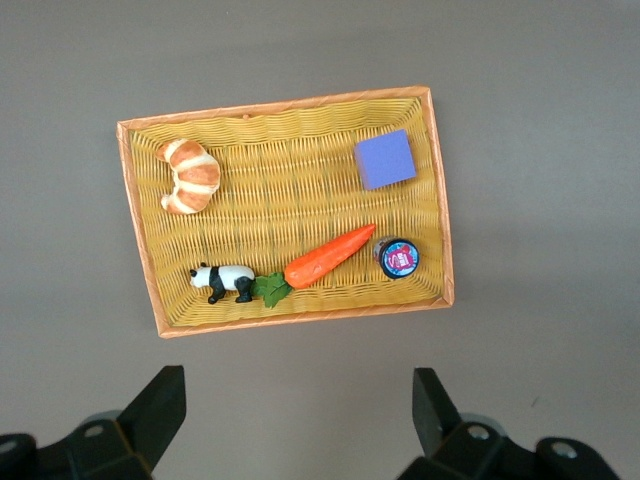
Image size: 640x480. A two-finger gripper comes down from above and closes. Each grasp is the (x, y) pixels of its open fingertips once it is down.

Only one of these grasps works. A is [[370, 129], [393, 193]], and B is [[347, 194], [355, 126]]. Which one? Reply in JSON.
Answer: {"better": "A", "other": "slips"}

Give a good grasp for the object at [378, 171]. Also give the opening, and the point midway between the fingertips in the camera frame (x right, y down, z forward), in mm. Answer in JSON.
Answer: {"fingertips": [[350, 171], [413, 152]], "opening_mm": 86, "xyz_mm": [77, -108, 509]}

